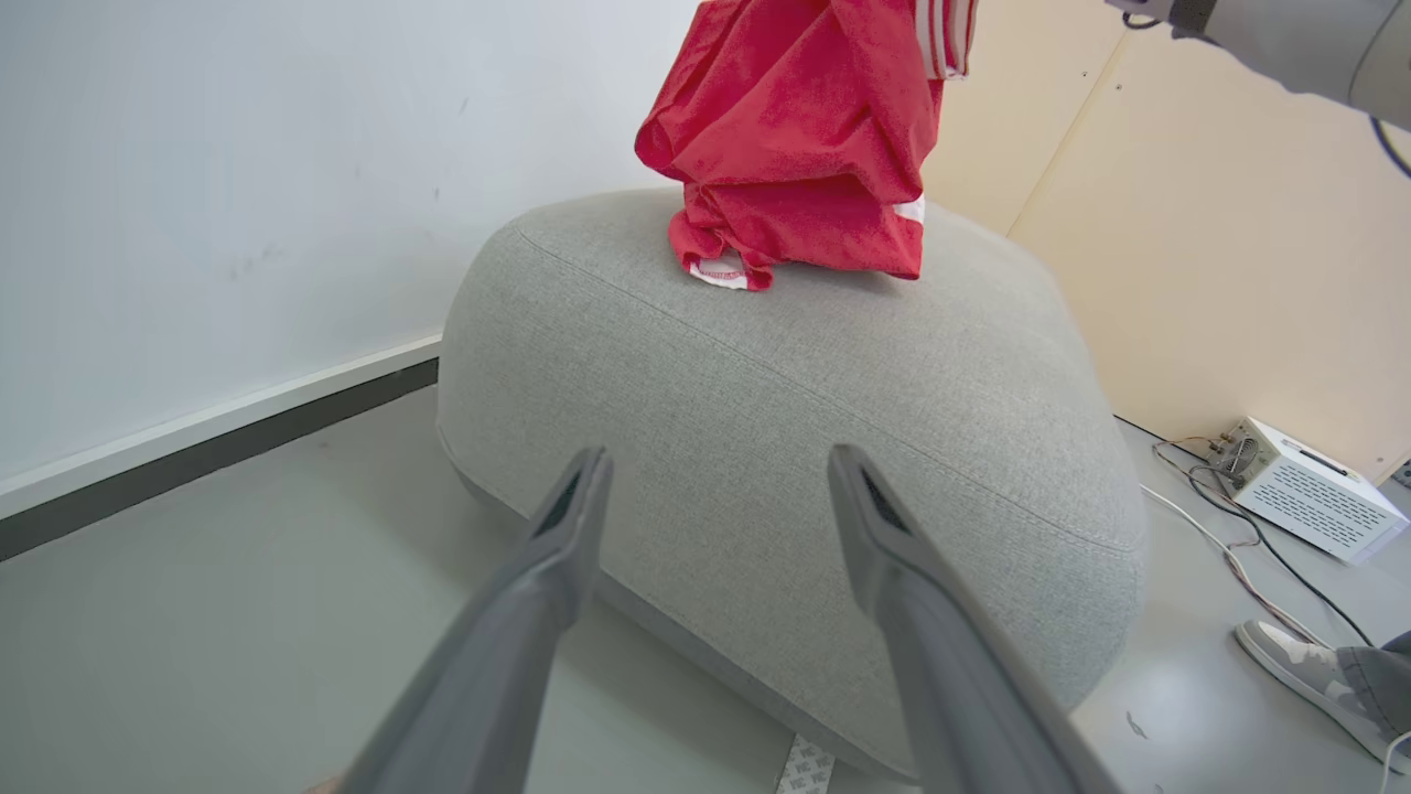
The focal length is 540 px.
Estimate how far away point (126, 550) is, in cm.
42.4
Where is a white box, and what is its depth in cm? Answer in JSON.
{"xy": [1306, 486], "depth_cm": 108.3}
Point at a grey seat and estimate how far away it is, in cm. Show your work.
Position in the image: (794, 419)
Edge pixels: (506, 224), (1126, 634)
Size in the image = √((1126 - 506)² + (634 - 224)²) = 743 px
Actual size ≈ 50.8 cm
Depth = focal length × actual size / size in the image = 540 × 50.8 / 743 = 36.9 cm
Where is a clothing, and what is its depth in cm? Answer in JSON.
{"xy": [805, 145], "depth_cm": 34.9}
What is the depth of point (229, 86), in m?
0.378
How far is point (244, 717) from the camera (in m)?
0.368
